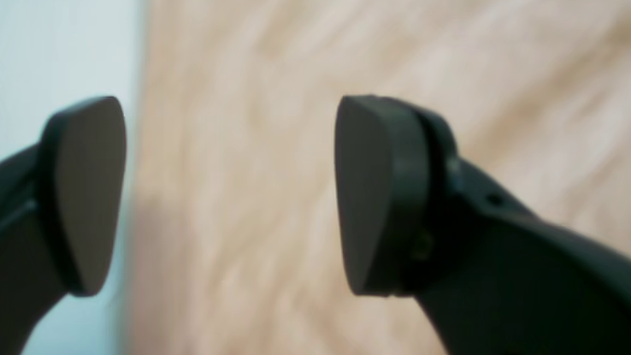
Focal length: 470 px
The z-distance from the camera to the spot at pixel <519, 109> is twenty-two centimetres.
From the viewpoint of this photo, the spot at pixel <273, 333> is nineteen centimetres away.
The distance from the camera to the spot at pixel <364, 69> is twenty-three centimetres.
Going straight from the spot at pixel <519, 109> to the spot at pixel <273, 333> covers fourteen centimetres.
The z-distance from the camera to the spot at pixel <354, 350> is nineteen centimetres.
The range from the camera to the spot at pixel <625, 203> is twenty-one centimetres.
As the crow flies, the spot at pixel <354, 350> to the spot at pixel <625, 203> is twelve centimetres.
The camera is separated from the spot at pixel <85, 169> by nine centimetres.
